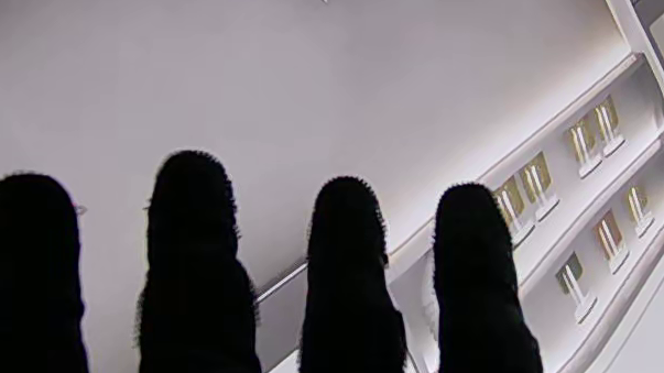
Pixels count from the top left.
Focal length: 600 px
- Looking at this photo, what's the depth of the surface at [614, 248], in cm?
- 75.0 centimeters.
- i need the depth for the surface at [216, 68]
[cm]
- 46.4 centimeters.
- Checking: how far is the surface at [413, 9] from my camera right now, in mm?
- 571 millimeters.
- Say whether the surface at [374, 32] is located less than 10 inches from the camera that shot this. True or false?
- False.
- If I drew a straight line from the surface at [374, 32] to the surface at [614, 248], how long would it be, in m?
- 0.424 meters.
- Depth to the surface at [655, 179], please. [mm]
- 802 millimeters.
